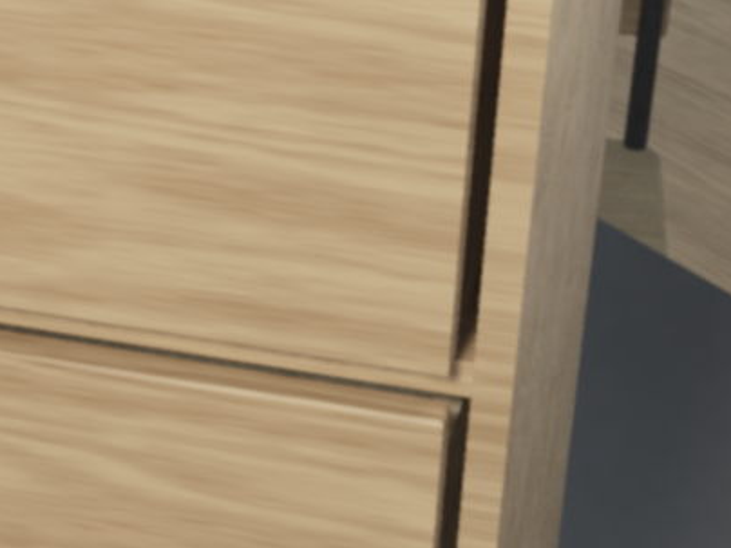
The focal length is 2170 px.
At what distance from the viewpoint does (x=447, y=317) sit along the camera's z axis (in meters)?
0.55

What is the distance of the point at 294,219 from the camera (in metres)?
0.54

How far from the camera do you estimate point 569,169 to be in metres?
0.65

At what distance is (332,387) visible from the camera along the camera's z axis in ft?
1.89

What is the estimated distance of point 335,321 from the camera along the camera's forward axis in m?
0.56

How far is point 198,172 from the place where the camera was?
0.54m

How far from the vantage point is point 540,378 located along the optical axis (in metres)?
0.66

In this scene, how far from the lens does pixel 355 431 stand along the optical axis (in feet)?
1.87
